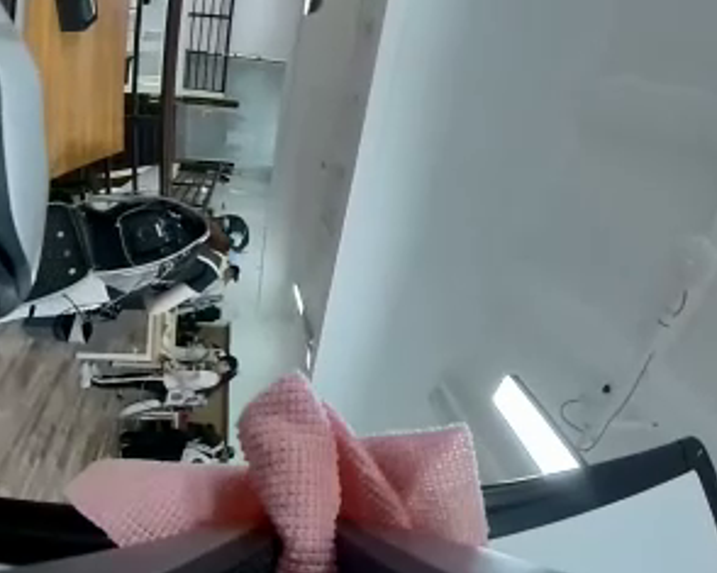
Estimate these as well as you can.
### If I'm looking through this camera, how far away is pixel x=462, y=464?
That's 108 millimeters.

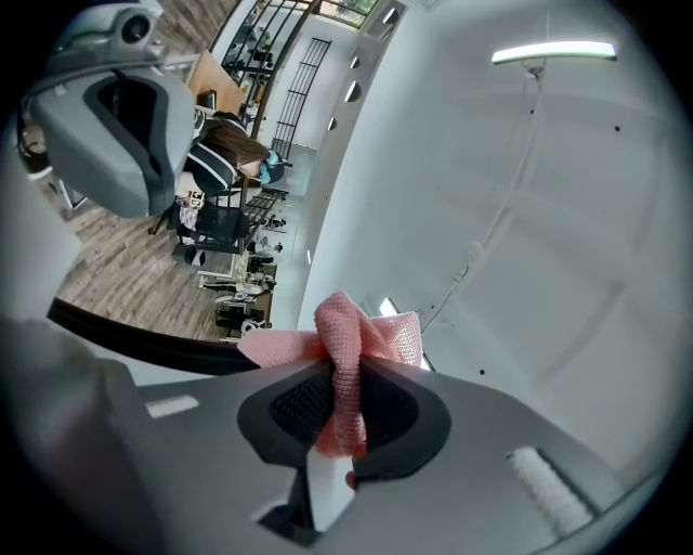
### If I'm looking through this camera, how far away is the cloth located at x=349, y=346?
That's 100 millimeters.

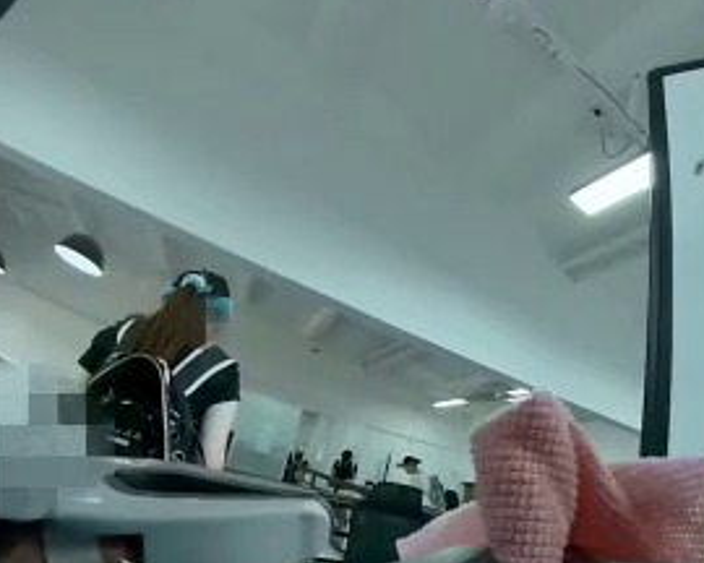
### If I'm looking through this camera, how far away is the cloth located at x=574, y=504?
That's 76 millimeters.

